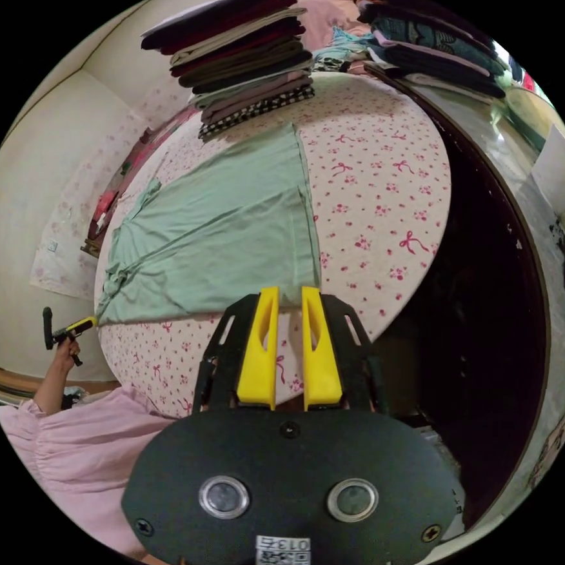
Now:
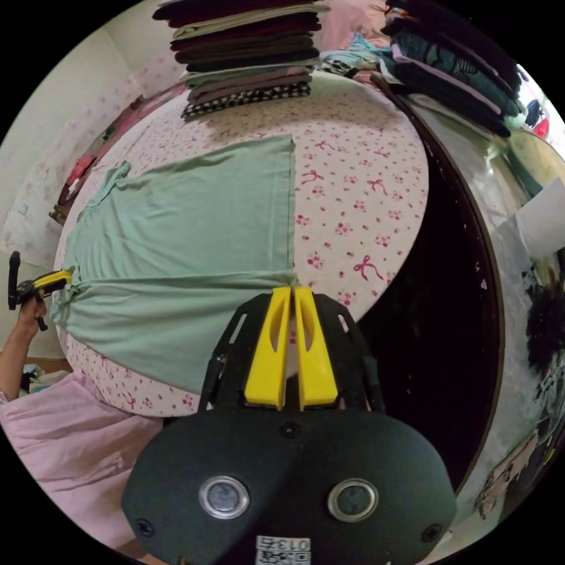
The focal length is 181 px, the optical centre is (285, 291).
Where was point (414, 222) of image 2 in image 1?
[444, 194]
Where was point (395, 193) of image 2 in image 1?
[421, 171]
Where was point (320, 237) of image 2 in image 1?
[362, 221]
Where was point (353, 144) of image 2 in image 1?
[370, 133]
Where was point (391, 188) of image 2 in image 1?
[415, 167]
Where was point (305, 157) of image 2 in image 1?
[330, 152]
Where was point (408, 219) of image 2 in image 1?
[438, 192]
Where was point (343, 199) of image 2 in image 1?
[375, 184]
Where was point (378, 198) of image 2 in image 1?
[406, 178]
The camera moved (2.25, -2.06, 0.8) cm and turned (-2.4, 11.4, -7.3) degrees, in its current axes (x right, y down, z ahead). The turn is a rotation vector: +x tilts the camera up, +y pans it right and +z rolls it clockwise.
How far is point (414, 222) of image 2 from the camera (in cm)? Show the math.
Match in image 1: (444, 194)
Lens distortion: too large to triangulate
Depth by eye ~ 19.6 cm
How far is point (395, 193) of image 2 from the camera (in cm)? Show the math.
Match in image 1: (421, 171)
Lens distortion: too large to triangulate
Depth by eye ~ 20.8 cm
